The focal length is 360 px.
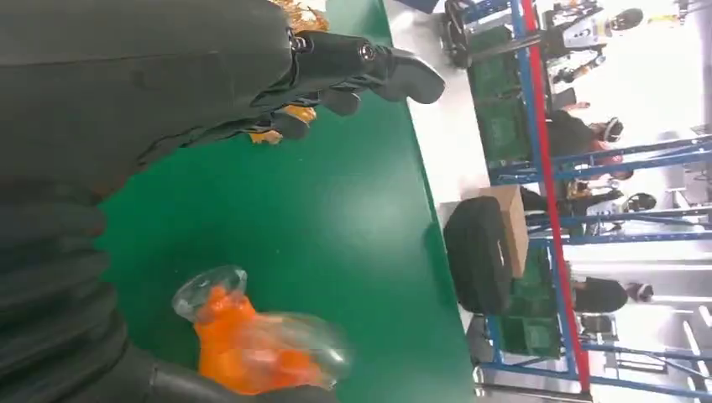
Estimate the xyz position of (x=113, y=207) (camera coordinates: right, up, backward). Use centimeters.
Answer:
(-18.7, -0.3, -26.8)

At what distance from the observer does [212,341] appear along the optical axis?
11.40 inches

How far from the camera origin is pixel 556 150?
2.626 meters

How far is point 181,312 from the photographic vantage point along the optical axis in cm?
28.7

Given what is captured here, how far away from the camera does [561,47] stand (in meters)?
3.011

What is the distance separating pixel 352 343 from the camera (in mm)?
514

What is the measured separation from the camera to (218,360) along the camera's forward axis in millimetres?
287

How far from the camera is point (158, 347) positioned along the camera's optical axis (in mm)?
283

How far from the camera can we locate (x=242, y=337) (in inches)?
11.49

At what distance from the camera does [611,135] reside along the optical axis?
2722 mm

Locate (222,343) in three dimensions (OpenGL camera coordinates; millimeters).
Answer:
(-113, -113, -289)
